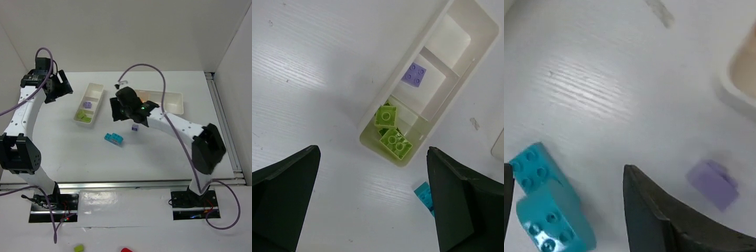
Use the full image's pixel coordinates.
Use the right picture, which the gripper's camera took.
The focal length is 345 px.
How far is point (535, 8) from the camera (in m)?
0.301
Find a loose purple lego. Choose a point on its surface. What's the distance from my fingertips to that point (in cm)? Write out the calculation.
Where the fingertips would meet: at (566, 172), depth ≈ 14.9 cm
Loose purple lego: at (712, 182), depth ≈ 25.7 cm
Ahead = object depth − fingertip depth = 25.7 − 14.9 = 10.8 cm
Right of the fingertips ≈ 10.5 cm
Down from the fingertips ≈ 2.1 cm
Straight-line distance = √(ahead² + right² + down²) = √(10.8² + 10.5² + 2.1²) = 15.2 cm
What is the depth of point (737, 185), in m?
0.276
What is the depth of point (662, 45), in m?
0.283
